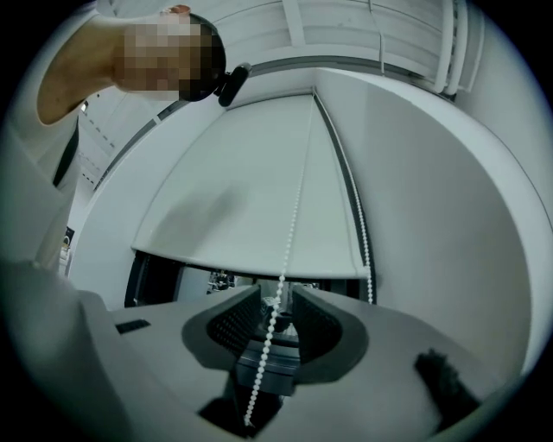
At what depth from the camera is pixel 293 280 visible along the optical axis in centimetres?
21.5

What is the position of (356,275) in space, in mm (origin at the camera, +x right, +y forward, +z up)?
(131, 188, -90)

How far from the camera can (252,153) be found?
0.411 metres

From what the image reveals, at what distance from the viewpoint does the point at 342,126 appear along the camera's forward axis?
0.349m

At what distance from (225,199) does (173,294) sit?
551 mm

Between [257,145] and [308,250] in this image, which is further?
[257,145]

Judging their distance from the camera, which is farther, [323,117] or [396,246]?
[323,117]

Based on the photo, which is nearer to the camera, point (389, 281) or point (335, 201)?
point (389, 281)

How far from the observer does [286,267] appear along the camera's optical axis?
0.709 ft

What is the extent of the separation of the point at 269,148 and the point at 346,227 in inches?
13.73

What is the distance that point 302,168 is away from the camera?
1.069 feet

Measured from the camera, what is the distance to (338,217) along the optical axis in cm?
24.4

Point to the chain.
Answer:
[291,233]

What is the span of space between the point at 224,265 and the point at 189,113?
91.0cm

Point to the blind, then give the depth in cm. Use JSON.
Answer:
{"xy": [251, 198], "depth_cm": 30.8}

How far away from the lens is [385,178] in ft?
0.561

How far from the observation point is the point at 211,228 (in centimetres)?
29.1

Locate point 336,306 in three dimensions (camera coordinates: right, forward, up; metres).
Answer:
(0.035, 0.065, -0.050)

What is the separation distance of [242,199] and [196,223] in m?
0.137
